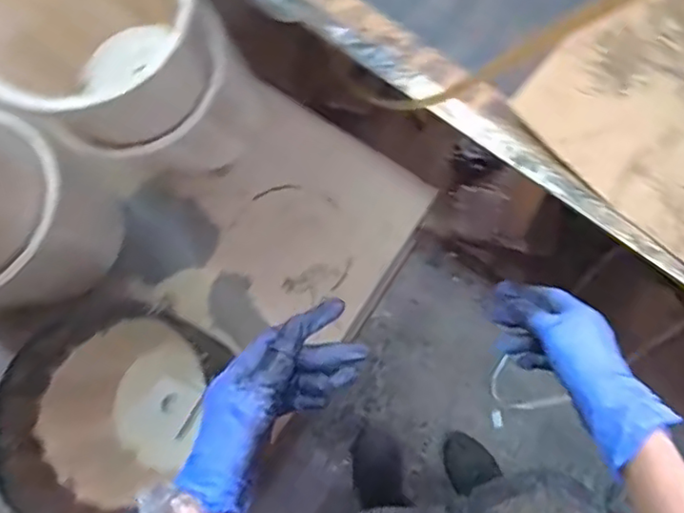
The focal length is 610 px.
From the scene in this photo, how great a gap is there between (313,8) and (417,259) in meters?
0.735

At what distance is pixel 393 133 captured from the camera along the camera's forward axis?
1308 mm

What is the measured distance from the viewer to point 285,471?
123.7 cm

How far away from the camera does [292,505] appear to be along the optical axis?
4.027 feet

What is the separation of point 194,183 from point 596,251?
30.51 inches

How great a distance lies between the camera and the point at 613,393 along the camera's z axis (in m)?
0.416

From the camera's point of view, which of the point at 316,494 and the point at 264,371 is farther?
the point at 316,494

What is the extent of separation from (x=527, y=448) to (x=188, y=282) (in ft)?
2.349

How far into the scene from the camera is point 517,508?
698 millimetres

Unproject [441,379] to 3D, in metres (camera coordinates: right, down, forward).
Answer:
(0.202, 0.234, 1.236)

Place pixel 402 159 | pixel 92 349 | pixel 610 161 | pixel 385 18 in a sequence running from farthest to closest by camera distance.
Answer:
1. pixel 402 159
2. pixel 92 349
3. pixel 385 18
4. pixel 610 161

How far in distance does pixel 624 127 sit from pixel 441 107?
0.551 feet

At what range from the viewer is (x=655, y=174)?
1.667ft

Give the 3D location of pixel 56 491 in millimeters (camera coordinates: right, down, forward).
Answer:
(-286, 235, 736)

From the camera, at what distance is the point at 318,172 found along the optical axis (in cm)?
89.3

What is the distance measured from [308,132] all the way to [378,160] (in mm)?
111

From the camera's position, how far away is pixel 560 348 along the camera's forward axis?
0.449 metres

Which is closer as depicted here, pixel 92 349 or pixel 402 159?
pixel 92 349

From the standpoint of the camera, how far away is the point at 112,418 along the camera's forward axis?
889 millimetres

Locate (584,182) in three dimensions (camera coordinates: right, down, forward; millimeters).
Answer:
(216, -65, 516)

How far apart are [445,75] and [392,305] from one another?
0.754 m

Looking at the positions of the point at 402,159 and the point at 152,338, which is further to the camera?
the point at 402,159

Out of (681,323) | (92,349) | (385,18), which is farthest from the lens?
(681,323)
